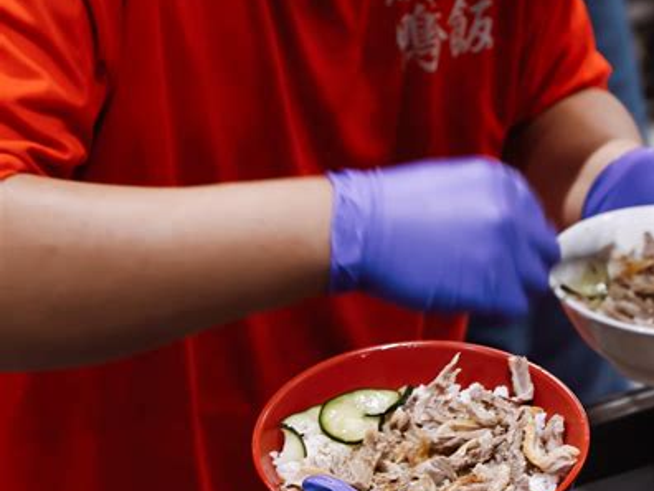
* **depth of the shredded duck meat at (x=450, y=457):** 111.2 centimetres
